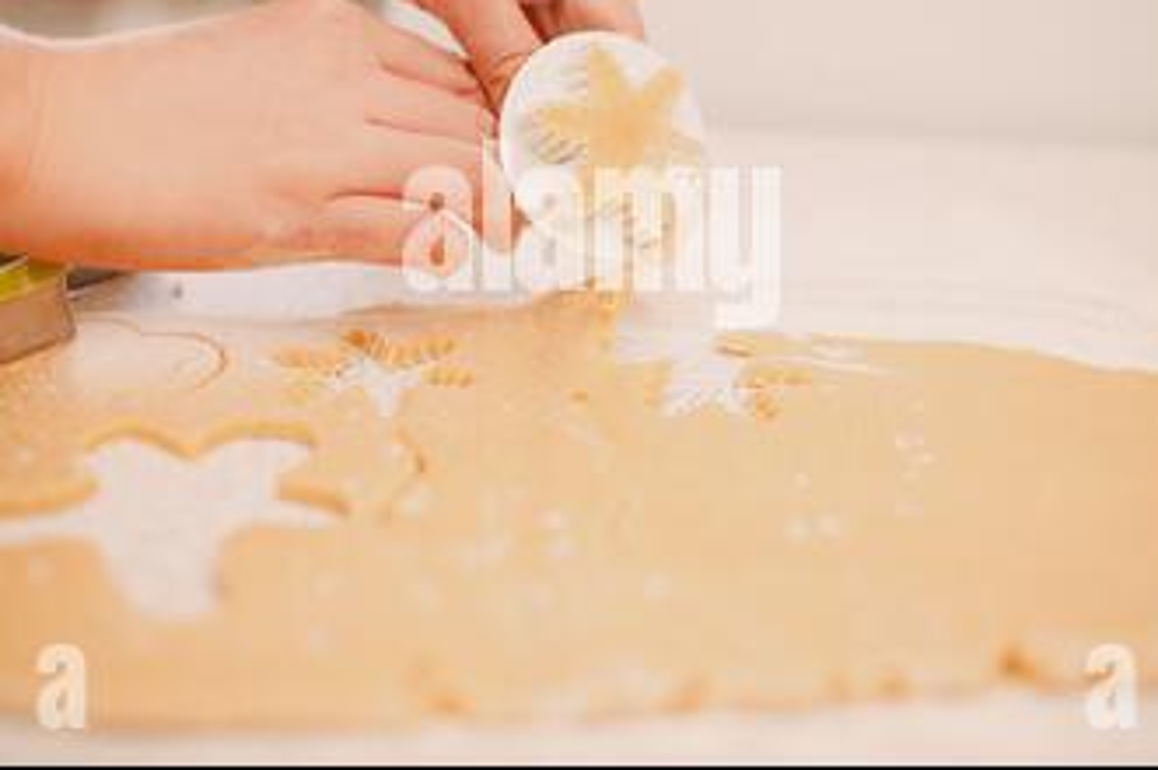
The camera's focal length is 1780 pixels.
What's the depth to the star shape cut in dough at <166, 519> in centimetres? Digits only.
37.2

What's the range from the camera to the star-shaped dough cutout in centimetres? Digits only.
47.4

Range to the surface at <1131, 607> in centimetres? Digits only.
35.2

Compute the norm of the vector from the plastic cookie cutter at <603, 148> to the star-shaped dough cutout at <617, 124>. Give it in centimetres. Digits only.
0.7

